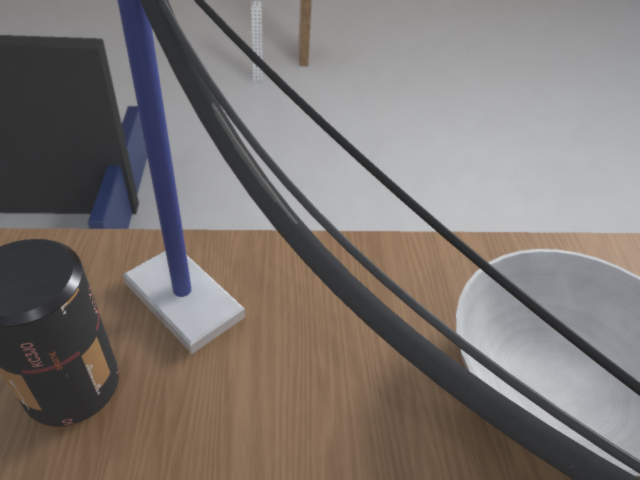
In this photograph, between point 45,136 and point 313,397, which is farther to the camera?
point 45,136

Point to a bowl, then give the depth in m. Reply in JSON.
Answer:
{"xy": [548, 356], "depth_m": 0.446}

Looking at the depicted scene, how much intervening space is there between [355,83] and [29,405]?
2.381 metres

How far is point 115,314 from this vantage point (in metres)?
0.453

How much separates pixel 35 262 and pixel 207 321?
143mm

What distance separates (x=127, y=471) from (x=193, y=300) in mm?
134

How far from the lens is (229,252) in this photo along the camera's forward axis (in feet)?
1.670

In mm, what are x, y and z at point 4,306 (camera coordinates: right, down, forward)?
(-171, 36, 304)

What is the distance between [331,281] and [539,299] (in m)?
0.264

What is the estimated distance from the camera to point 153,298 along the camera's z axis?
1.470 feet

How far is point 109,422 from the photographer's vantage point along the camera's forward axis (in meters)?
0.389

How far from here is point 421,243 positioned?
0.533 meters

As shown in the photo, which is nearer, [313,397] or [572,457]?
[572,457]

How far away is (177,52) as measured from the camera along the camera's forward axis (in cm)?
27.6

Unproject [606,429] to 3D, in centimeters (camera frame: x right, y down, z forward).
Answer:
(20.6, 13.6, 40.3)

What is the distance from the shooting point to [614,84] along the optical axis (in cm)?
272.1

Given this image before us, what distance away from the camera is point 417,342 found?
0.819 feet

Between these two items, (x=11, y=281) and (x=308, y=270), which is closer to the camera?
(x=11, y=281)
